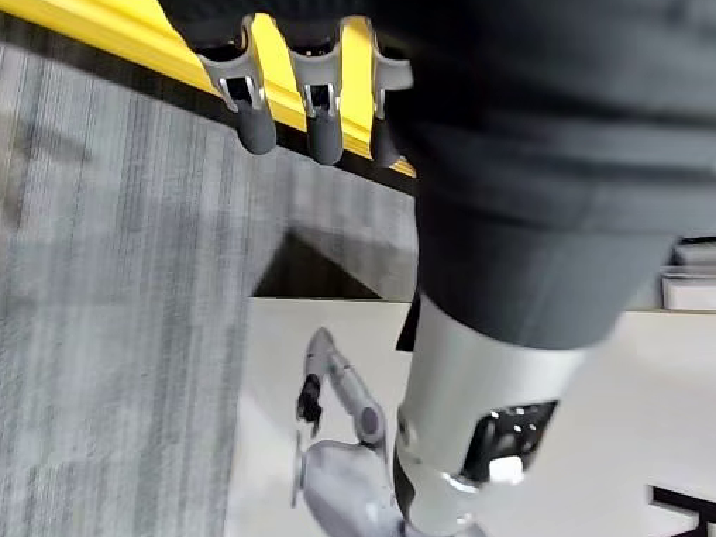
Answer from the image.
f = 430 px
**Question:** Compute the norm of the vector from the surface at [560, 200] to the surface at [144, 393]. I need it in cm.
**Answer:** It's about 63.9 cm.

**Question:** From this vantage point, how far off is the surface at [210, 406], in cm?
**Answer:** I'd say 64.4 cm.

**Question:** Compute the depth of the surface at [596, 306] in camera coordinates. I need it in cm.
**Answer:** 7.7 cm.

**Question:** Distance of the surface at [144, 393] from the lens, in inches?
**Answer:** 23.2 in or so.

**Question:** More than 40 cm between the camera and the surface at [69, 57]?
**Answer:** Yes

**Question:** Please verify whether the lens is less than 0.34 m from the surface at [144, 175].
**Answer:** No

